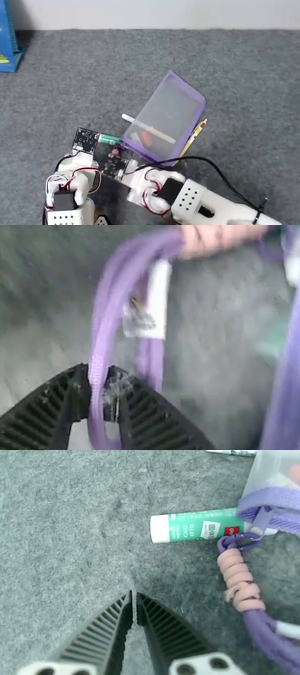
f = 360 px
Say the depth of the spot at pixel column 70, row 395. 11.4 cm
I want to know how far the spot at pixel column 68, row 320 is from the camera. 15.0 cm
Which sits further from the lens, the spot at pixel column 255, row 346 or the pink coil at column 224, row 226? the spot at pixel column 255, row 346
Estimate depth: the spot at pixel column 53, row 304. 14.9 cm
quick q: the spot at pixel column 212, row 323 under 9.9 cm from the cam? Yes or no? no
